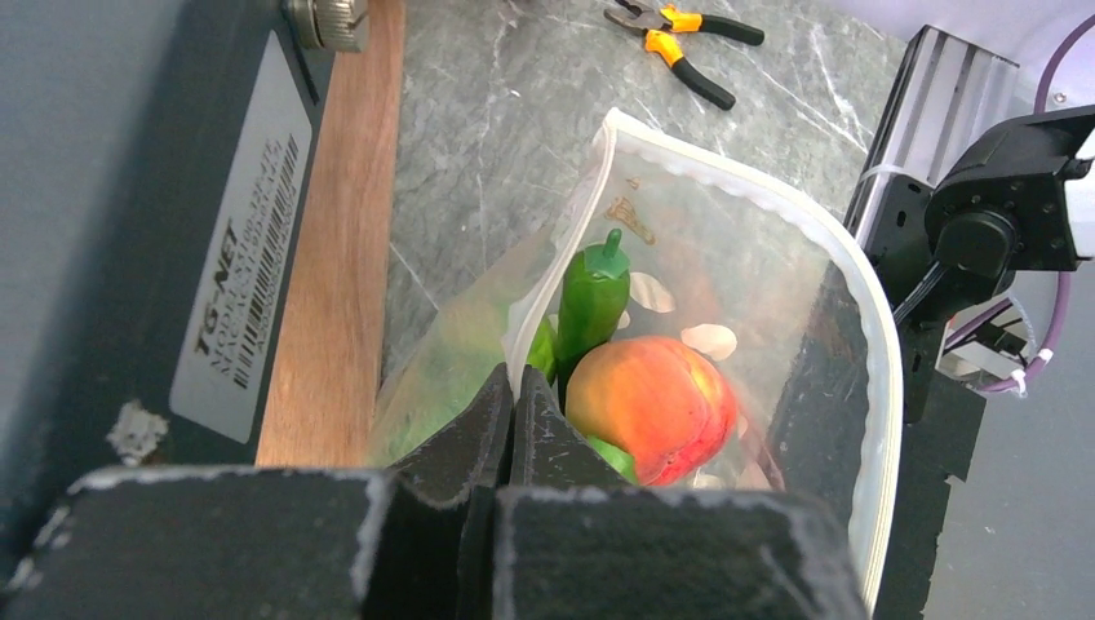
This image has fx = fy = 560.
Operator: Turn the image upside down: which of the green pepper seen at (598, 277) or the orange-red fruit seen at (651, 401) would now appear lower?
Robot: the green pepper
Operator: In image coordinates where y increases downward, which object has the bigger y value: the orange-red fruit seen at (651, 401) or the green pepper seen at (598, 277)?
Robot: the orange-red fruit
